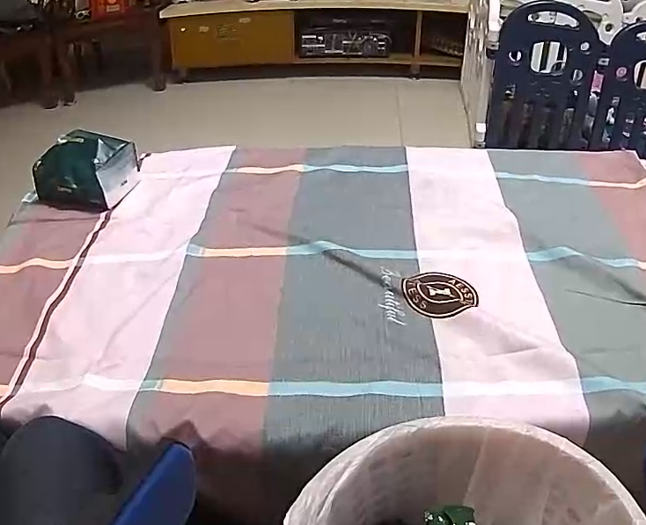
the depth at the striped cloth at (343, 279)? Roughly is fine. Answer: 59 cm
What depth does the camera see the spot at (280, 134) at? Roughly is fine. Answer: 205 cm
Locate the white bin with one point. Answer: (546, 472)
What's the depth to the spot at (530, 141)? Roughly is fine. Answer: 176 cm
